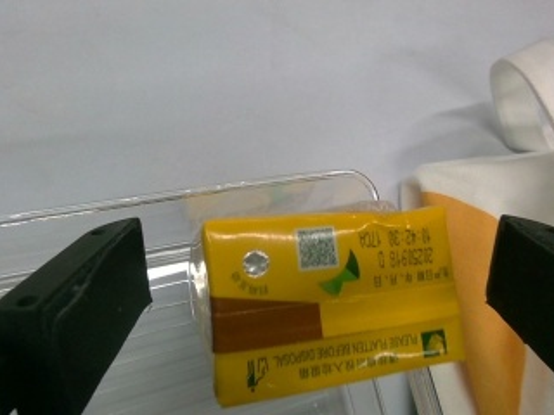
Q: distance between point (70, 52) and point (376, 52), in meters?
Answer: 0.199
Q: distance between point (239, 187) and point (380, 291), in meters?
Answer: 0.136
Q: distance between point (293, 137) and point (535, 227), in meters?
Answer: 0.165
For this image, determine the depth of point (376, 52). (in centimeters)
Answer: 27.0
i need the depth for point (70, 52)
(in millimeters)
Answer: 211
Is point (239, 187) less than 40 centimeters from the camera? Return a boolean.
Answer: true
